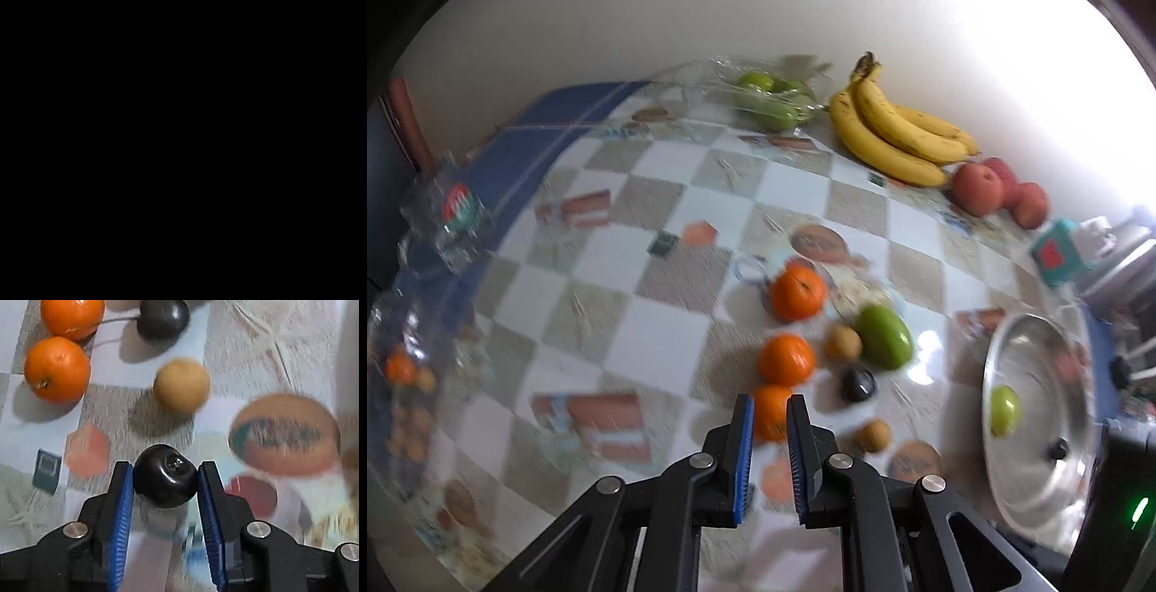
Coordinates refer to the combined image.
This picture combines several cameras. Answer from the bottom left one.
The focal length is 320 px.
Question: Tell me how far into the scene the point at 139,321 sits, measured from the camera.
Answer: The point at 139,321 sits about 14.1 centimetres away.

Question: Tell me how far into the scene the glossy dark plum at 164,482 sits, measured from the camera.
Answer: The glossy dark plum at 164,482 sits about 11.9 centimetres away.

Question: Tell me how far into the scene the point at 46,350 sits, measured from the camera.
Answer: The point at 46,350 sits about 13.9 centimetres away.

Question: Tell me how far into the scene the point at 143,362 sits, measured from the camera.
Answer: The point at 143,362 sits about 15.9 centimetres away.

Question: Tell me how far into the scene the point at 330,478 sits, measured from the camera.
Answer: The point at 330,478 sits about 13.2 centimetres away.

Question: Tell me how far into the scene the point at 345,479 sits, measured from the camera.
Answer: The point at 345,479 sits about 13.0 centimetres away.

